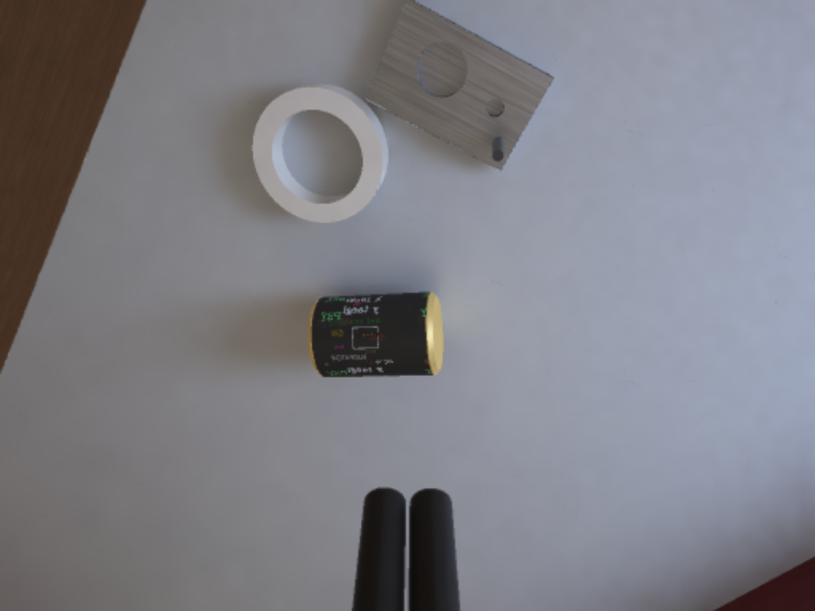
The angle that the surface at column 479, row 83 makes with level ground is 0 deg.
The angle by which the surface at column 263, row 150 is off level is 2 deg.
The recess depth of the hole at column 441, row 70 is 0.4in.
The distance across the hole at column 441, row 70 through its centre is 1.5in.
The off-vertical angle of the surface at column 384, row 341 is 69 deg.
